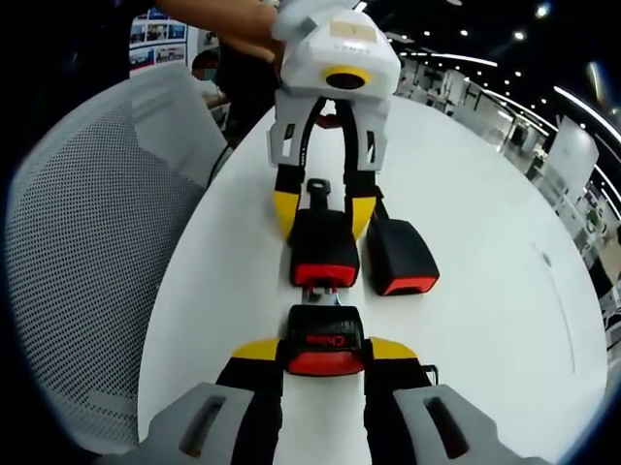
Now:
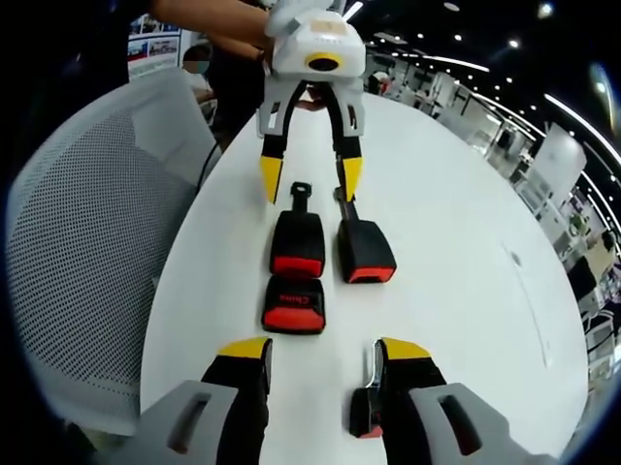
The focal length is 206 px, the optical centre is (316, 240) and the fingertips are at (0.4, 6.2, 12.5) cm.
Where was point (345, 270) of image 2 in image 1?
[379, 281]
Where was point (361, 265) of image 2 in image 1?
[399, 275]
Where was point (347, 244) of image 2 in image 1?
[381, 250]
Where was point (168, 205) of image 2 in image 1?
[172, 206]
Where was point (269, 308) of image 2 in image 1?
[294, 333]
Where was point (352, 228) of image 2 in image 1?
[385, 230]
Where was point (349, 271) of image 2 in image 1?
[385, 282]
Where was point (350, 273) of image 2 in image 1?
[387, 284]
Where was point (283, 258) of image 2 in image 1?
[306, 265]
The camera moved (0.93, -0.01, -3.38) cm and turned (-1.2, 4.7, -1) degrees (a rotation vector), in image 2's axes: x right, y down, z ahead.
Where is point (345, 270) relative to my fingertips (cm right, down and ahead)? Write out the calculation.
Match in image 1: (379, 281)
Lens distortion: too large to triangulate
Depth ≈ 19.9 cm
Right of the camera = (x - centre x) × depth / focal length = (345 - 316) × 19.9 / 206 = 2.8 cm
Down from the camera = (y - centre y) × depth / focal length = (270 - 240) × 19.9 / 206 = 2.9 cm
Offset = (right, down, depth) - fingertips = (2.8, 2.9, 19.9) - (0.4, 6.2, 12.5) = (2.4, -3.3, 7.4) cm
If I closed now, would that point be between the fingertips? no
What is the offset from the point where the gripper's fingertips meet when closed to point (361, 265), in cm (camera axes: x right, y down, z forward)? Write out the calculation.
Match in image 1: (399, 275)
Lens distortion: too large to triangulate
Depth ≈ 18.6 cm
Right of the camera = (x - centre x) × depth / focal length = (361 - 316) × 18.6 / 206 = 4.1 cm
Down from the camera = (y - centre y) × depth / focal length = (265 - 240) × 18.6 / 206 = 2.3 cm
Offset = (right, down, depth) - fingertips = (4.1, 2.3, 18.6) - (0.4, 6.2, 12.5) = (3.7, -3.9, 6.1) cm
If I closed now, would that point be between the fingertips? no
